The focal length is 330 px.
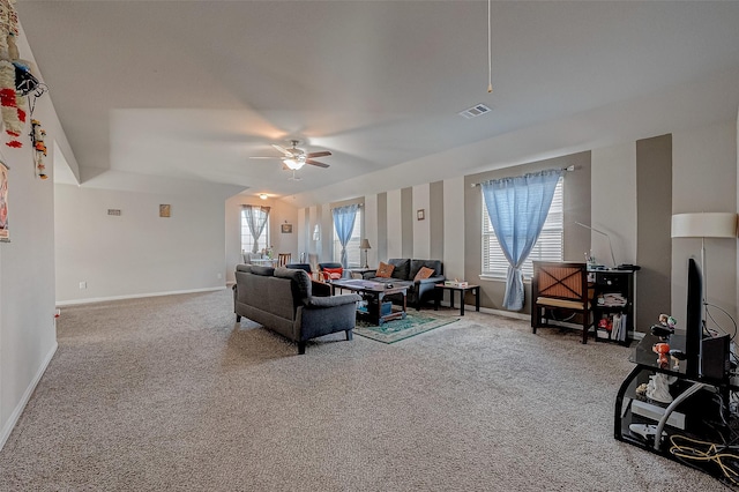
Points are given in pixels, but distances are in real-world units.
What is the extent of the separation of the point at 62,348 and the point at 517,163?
256 inches

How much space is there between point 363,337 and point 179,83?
10.9ft

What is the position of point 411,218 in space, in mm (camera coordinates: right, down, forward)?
(903, -581, 7000)

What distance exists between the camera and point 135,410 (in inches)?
93.3

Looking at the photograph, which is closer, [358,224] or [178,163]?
[178,163]

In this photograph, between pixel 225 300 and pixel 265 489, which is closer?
pixel 265 489

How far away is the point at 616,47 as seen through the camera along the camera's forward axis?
8.11 feet

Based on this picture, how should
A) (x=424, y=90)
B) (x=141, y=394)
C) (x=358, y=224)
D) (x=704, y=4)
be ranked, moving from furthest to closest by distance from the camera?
(x=358, y=224)
(x=424, y=90)
(x=141, y=394)
(x=704, y=4)

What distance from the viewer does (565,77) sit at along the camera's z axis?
292 centimetres

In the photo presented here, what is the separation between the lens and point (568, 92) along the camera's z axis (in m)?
3.19

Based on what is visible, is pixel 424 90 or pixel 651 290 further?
pixel 651 290

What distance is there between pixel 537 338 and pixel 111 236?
8.43 m

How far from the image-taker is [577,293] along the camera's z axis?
412 centimetres

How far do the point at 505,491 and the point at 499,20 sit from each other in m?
2.78

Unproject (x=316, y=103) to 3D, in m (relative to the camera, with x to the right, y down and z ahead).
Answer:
(-0.55, -1.49, 3.42)

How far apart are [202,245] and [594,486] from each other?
8726mm

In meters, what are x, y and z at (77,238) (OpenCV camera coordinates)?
(-6.02, -0.16, 6.75)

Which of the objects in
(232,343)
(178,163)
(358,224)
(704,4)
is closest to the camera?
(704,4)

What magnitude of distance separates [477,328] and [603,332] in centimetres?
147

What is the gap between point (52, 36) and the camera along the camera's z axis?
2373mm

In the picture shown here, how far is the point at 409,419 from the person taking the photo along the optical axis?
7.28 ft

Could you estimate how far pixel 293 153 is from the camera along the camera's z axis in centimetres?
470

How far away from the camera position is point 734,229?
3186 mm
